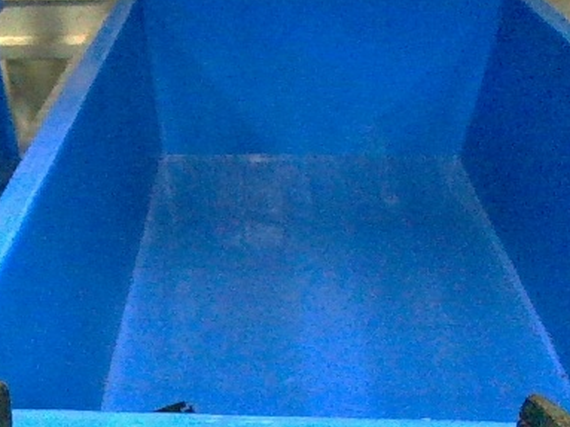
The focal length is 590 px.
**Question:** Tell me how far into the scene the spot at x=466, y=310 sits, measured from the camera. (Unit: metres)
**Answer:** approximately 0.470 metres

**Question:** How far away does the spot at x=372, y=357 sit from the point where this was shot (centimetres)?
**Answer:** approximately 42.4 centimetres

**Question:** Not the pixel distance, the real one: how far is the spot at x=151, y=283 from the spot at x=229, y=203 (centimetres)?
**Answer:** approximately 13.3 centimetres

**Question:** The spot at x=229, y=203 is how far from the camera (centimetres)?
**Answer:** approximately 57.8 centimetres

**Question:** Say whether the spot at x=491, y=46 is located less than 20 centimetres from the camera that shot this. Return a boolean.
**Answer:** false

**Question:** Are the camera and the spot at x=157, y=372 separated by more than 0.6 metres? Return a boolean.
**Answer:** false

